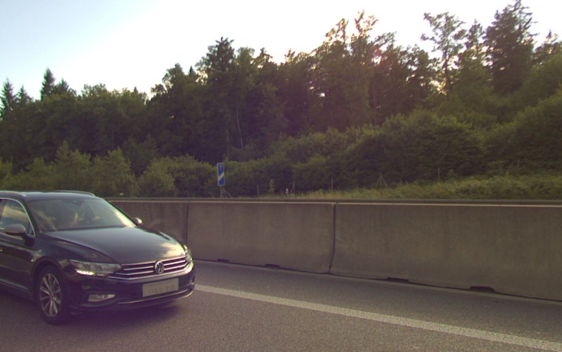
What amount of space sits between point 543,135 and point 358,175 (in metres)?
13.1

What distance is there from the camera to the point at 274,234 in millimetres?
9290

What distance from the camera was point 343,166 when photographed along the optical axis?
42.5 meters

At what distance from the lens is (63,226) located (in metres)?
7.07

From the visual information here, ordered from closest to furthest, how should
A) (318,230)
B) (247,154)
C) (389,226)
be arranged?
(389,226) → (318,230) → (247,154)

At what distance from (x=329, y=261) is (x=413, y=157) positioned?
30.3 meters

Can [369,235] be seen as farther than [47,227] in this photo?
Yes

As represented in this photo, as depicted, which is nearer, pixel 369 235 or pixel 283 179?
pixel 369 235

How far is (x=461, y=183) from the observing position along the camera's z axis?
3048cm

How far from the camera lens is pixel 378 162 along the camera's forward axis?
133 feet

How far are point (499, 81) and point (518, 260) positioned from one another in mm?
54418

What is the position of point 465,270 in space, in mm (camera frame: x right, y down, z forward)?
(2567, 1293, 7416)

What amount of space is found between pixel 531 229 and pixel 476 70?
6122 centimetres

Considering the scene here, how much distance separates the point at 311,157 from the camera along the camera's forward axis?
153 ft

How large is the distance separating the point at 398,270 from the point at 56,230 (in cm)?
516

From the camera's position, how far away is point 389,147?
4076 cm

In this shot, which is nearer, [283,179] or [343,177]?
[343,177]

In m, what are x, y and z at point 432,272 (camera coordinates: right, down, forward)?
(2.20, 1.38, 7.64)

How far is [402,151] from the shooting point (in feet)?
128

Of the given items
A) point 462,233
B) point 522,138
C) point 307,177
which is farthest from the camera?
point 307,177

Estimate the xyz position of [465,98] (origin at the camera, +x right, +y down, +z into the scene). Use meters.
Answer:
(21.31, -8.74, 61.95)

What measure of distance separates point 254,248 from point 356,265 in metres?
2.11

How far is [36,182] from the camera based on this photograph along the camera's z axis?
54.2 meters
